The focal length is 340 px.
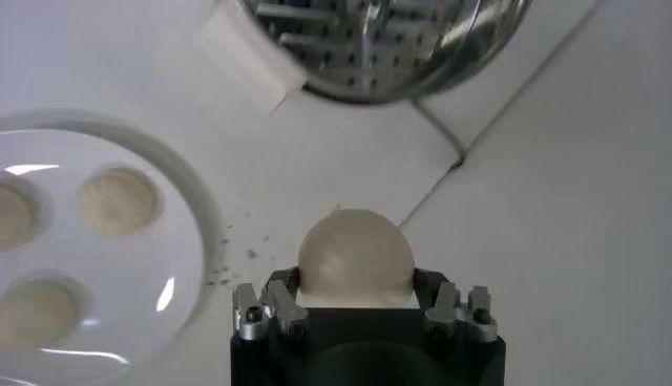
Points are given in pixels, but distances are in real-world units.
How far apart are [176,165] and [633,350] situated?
109.9cm

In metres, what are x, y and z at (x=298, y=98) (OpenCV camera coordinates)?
(-0.058, -0.136, 0.486)

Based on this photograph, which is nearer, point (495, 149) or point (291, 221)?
point (291, 221)

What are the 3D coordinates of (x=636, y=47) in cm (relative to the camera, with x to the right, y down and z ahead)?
(56.4, -27.9, 64.8)

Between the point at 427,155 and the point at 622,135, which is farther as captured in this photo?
the point at 622,135

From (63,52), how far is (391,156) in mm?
443

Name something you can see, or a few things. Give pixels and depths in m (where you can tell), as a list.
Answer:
- steamer [389, 47]
- baozi [355, 255]
- plate [188, 247]: 0.479 m

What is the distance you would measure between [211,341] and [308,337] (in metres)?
0.45

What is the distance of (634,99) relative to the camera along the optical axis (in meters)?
0.68

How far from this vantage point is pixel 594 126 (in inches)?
25.99

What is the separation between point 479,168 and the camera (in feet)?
1.97

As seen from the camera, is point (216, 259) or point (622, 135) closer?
point (216, 259)

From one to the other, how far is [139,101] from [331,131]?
0.833ft

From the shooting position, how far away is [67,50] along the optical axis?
0.40m

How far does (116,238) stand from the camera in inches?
17.70

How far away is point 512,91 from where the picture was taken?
1.949 ft

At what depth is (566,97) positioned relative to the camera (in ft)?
2.06

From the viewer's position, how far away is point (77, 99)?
16.13 inches
